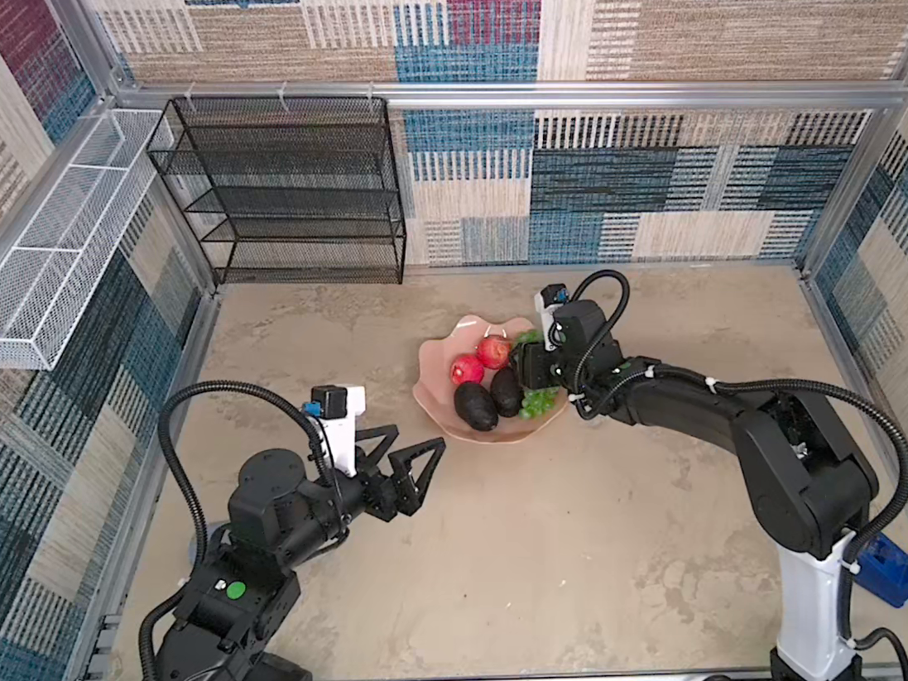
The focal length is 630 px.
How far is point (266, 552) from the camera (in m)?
0.556
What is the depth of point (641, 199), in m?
1.162
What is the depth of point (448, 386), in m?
1.014
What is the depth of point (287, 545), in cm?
59.2
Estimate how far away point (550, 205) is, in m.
1.170
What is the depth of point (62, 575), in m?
0.834
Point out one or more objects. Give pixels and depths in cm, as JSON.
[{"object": "black wire shelf rack", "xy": [266, 190], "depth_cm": 112.4}]
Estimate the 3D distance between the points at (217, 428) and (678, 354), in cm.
80.4
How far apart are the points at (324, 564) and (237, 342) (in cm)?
45.8
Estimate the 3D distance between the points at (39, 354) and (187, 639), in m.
0.340
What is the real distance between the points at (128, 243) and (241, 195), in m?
0.208
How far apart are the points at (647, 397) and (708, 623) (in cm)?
35.1
